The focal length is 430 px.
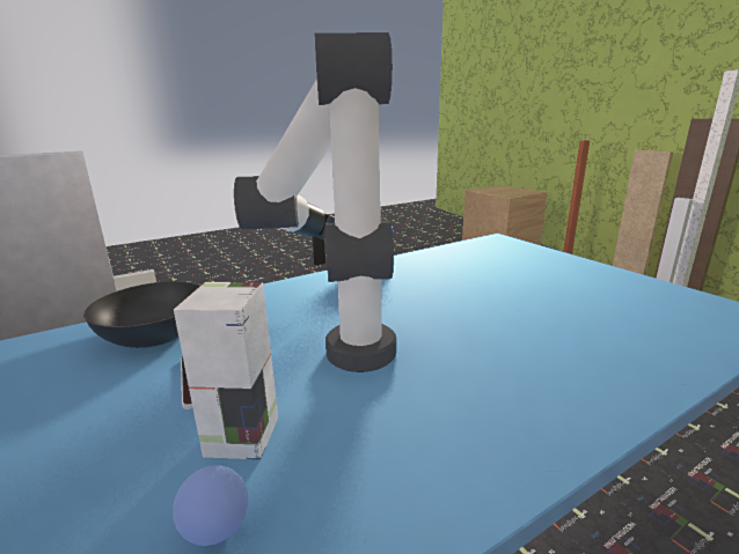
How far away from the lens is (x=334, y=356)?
2.218 ft

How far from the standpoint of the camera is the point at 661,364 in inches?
26.59

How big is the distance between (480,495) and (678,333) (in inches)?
21.54

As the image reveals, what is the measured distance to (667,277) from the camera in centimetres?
215.2

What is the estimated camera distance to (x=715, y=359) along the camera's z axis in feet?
2.26

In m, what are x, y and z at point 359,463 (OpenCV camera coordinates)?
(-0.012, 0.213, 0.497)

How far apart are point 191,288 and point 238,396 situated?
1.457ft

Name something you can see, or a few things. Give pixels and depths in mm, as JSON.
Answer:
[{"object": "box", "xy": [228, 368], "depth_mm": 461}, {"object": "bowl", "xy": [138, 312], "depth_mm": 836}, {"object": "ball", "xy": [210, 506], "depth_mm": 380}]

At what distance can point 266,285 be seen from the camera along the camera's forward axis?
3.339 feet

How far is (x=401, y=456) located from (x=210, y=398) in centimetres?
22.7

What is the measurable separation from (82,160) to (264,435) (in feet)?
6.73

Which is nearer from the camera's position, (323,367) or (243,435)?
(243,435)

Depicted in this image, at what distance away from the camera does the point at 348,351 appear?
663mm

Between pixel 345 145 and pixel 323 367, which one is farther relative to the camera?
pixel 323 367

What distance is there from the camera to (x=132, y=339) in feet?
2.28

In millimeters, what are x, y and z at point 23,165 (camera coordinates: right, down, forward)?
(-1516, -487, 1904)

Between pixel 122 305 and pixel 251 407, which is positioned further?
pixel 122 305

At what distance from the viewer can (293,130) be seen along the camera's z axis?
2.068 ft
